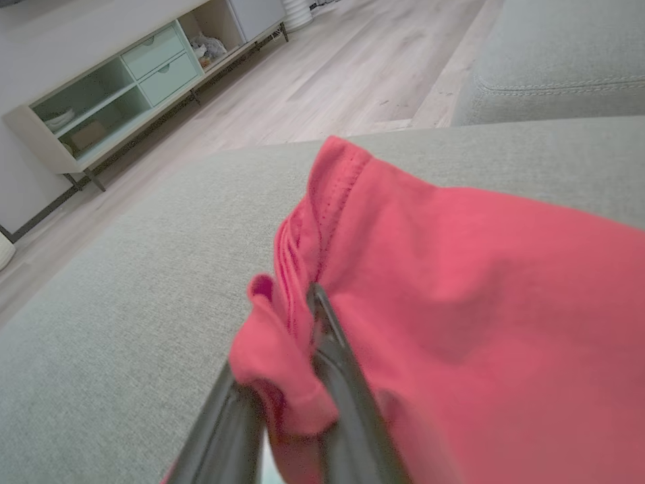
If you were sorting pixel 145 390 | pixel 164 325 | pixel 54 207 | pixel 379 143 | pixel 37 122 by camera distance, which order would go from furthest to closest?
1. pixel 54 207
2. pixel 37 122
3. pixel 379 143
4. pixel 164 325
5. pixel 145 390

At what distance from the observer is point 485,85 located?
0.412 metres

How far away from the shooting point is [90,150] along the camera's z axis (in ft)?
5.503

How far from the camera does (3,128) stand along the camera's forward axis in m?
1.543

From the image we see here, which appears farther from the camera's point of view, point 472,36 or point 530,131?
point 472,36

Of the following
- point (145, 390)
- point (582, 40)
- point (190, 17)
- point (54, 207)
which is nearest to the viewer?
point (145, 390)

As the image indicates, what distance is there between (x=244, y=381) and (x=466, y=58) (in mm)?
1526

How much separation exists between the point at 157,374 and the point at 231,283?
0.070m

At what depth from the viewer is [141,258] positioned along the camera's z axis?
284 mm

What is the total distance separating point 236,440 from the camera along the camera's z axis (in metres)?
0.056

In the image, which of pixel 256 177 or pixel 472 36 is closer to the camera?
pixel 256 177

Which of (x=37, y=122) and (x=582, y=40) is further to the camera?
(x=37, y=122)

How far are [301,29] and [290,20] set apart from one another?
110 mm

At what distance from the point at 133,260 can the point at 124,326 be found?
3.51 inches

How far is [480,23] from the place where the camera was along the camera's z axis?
1.533 m

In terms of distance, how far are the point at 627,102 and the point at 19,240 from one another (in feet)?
7.625

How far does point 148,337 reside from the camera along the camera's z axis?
20.2 centimetres

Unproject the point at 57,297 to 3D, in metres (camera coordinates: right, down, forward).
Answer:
(-0.264, 0.054, 0.301)

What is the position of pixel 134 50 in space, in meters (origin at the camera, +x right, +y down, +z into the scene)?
(-0.988, -1.012, 1.714)

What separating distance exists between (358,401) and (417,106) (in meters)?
1.233

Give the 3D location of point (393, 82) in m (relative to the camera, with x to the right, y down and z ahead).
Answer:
(0.272, -0.618, 1.376)

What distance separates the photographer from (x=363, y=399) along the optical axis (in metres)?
0.063

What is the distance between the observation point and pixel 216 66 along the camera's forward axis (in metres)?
2.209
